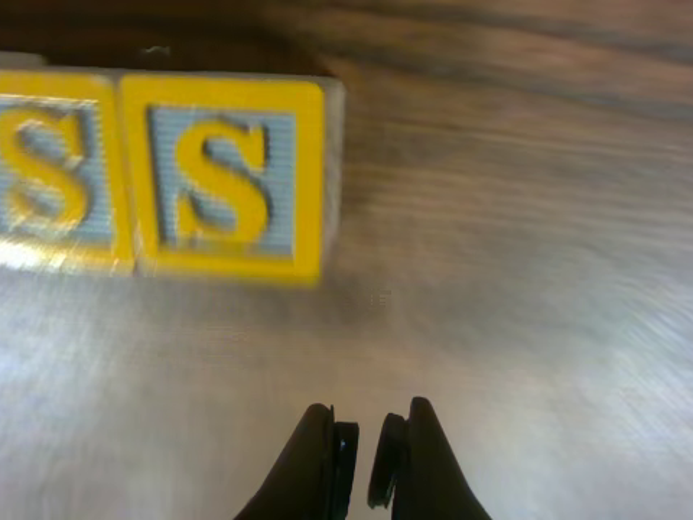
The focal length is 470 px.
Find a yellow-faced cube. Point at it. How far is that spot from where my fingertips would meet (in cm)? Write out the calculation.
Where the fingertips would meet: pixel (336, 431), depth ≈ 9.5 cm
Yellow-faced cube: pixel (26, 123), depth ≈ 7.1 cm
Ahead = object depth - fingertip depth = 7.1 - 9.5 = -2.4 cm
Right of the fingertips ≈ -4.8 cm
Down from the fingertips ≈ -5.6 cm
Distance = √(ahead² + right² + down²) = √((-2.4)² + (-4.8)² + (-5.6)²) = 7.8 cm
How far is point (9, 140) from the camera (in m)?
0.073
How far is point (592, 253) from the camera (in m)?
0.102
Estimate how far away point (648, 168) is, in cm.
9.4
